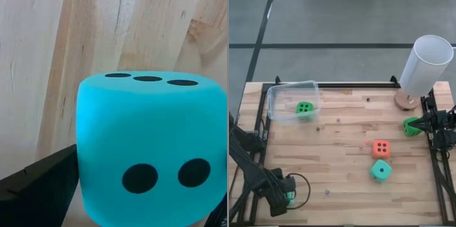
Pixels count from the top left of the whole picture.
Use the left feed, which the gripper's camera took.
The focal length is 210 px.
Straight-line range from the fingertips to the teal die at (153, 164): 1.6 centimeters.
